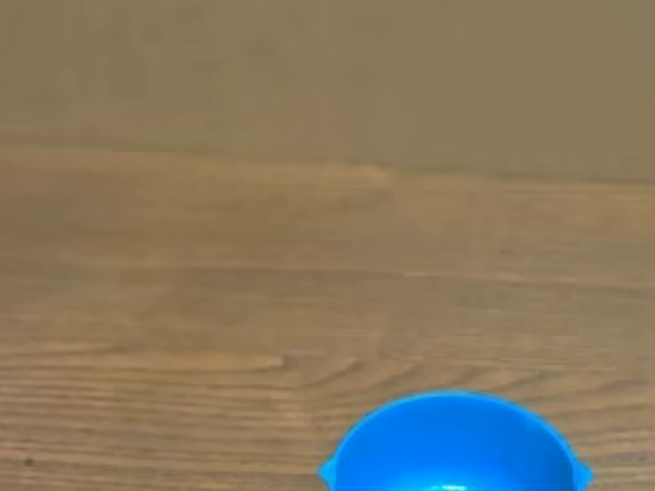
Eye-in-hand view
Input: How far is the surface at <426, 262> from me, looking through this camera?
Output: Approximately 492 millimeters.
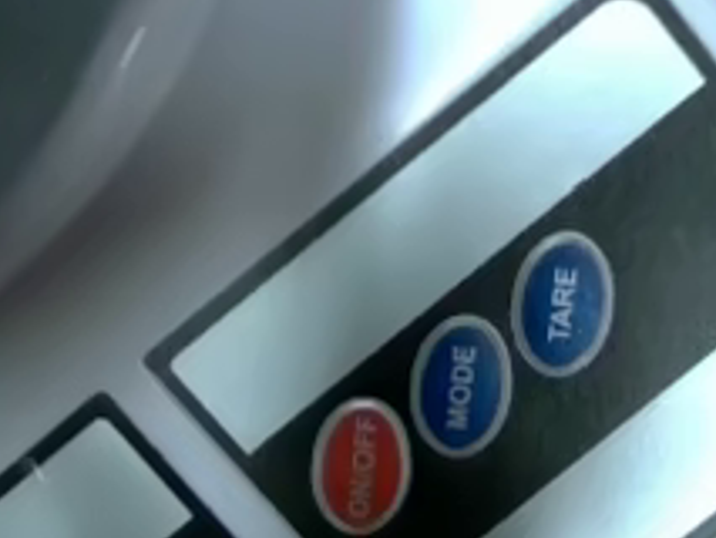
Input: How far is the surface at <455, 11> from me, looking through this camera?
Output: Approximately 116 millimeters.
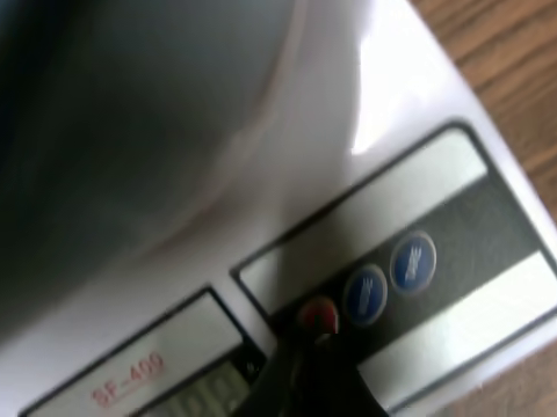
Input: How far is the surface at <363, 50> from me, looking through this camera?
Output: Approximately 88 millimeters.
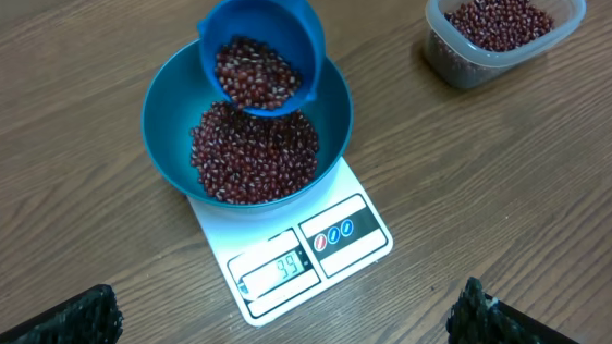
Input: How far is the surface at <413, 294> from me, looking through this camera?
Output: Approximately 330 millimeters.
